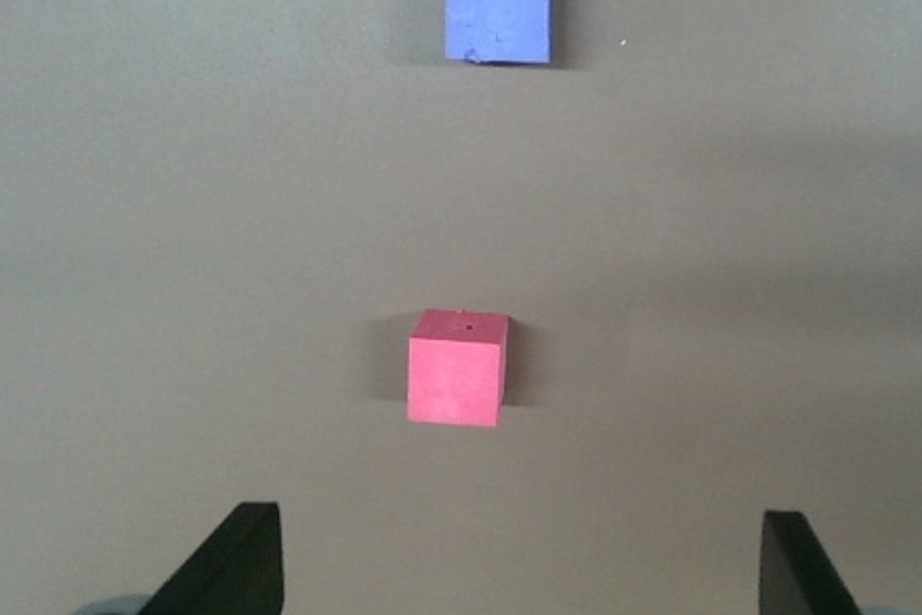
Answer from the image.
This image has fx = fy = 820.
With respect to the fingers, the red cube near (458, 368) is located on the left.
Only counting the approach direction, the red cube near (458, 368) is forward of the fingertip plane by 14.5 in.
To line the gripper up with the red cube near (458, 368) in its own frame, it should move 2.6 in to the left and 1.9 in down.
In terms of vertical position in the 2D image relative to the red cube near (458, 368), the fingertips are further down.
